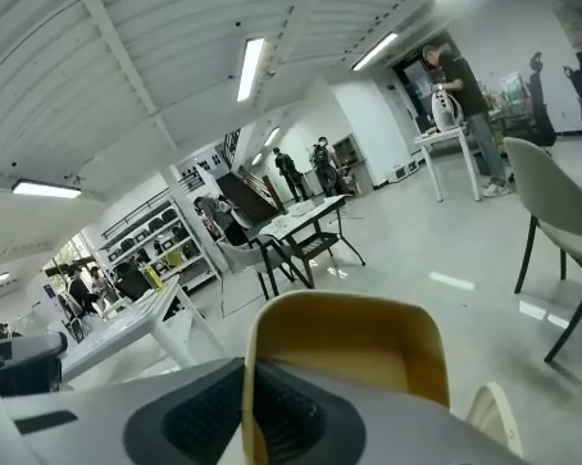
Could you estimate how far the spot at (403, 255) is from the camera? Report lengths in feet. Round it. Digits only.
=> 5
Can you tell if the spot at (239, 276) is more than 4.9 ft away from the camera?
=> yes
Where along the depth axis is the spot at (319, 249), counting from the camera? Report lengths in feet. Round it. Digits only.
=> 6
depth from camera for the spot at (240, 318)
Report lengths in feet. Round it. Digits only.
=> 6
Depth to the spot at (245, 87), please. Report lengths in feet. Round it. Digits only.
=> 8
